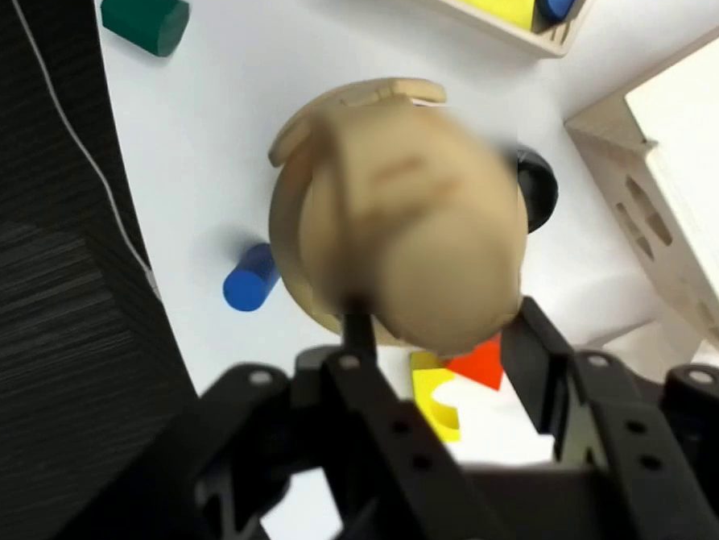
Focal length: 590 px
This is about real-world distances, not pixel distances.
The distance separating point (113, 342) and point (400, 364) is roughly 112 centimeters.
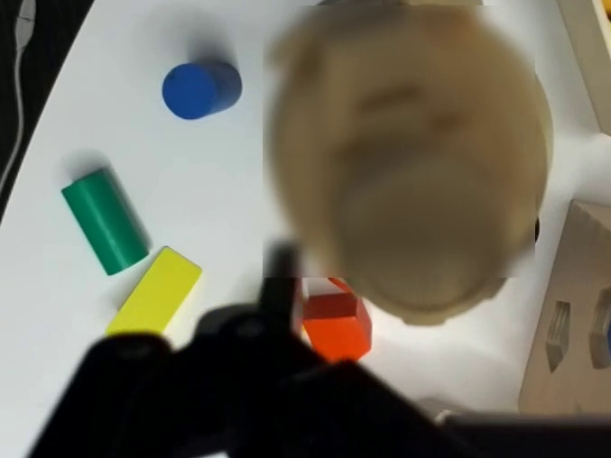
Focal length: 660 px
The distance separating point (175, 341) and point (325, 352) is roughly 11 centimeters.
